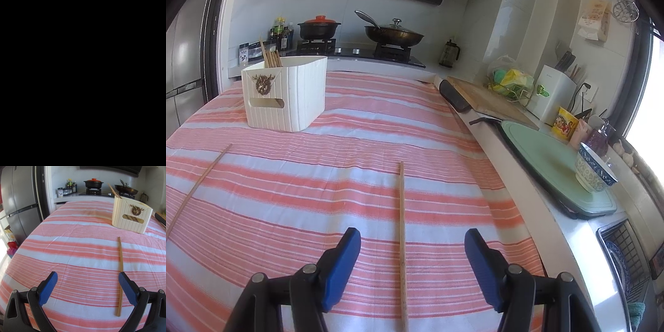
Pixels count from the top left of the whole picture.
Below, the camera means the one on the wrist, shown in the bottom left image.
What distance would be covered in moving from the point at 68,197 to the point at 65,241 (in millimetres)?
629

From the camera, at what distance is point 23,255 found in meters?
0.202

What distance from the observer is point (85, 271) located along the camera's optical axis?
0.542ft

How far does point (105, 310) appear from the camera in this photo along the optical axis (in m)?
0.104

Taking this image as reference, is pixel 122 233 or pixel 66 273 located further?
pixel 122 233

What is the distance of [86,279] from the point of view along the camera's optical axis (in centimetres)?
15.2

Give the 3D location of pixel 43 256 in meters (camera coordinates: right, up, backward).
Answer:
(-0.109, -0.020, -0.199)

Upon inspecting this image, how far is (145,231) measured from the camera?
0.916ft

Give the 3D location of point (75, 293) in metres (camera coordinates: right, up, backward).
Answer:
(-0.014, -0.084, -0.131)

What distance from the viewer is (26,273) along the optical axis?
0.519ft

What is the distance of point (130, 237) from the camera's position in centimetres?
24.4

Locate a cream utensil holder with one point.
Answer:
[130, 218]

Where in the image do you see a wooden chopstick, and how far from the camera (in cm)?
(121, 266), 16.9 cm

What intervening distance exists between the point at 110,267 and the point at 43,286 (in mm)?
145

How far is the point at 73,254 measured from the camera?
202 millimetres

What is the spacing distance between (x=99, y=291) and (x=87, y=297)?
2.5 cm

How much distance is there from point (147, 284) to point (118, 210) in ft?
0.843

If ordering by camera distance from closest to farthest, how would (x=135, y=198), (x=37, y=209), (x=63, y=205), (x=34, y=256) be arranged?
(x=34, y=256), (x=63, y=205), (x=37, y=209), (x=135, y=198)

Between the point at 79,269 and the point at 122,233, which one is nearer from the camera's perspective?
the point at 79,269

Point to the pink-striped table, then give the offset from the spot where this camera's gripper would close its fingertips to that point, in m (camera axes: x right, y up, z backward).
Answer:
[75,249], offset (-0.027, 0.037, -0.085)

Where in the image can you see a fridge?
[20,204]
